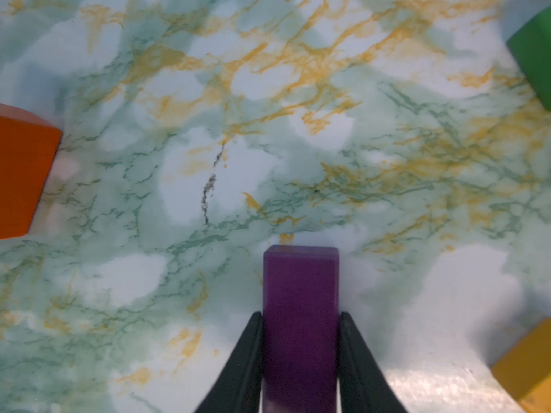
(1) what depth is the spot at pixel (x=86, y=49) at
Report lengths in centimetres. Answer in JSON.
Solution: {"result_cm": 12.5}
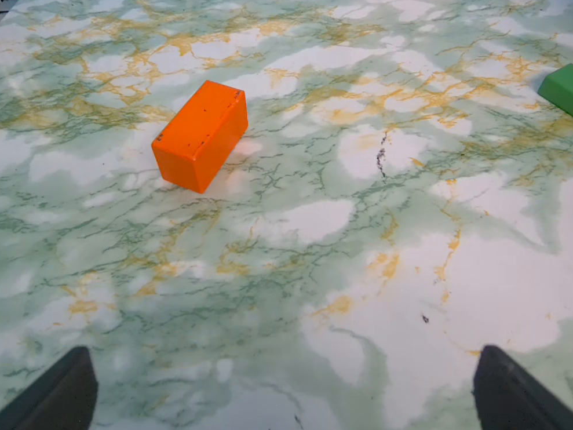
(2) what depth is the spot at pixel (x=166, y=157) at
Report lengths in centimetres. Answer in JSON.
Solution: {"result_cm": 21.5}
